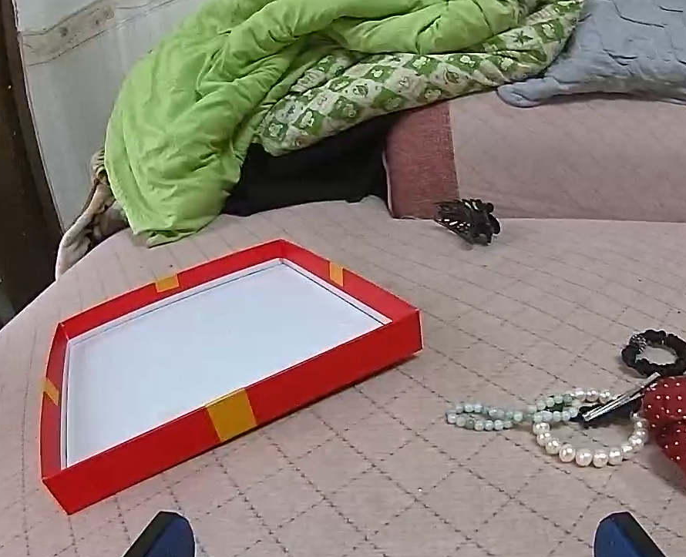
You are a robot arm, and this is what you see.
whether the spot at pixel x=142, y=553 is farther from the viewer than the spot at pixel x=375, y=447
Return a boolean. False
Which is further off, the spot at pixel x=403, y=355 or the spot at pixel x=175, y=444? The spot at pixel x=403, y=355.
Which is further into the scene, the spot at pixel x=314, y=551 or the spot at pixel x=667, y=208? The spot at pixel x=667, y=208.
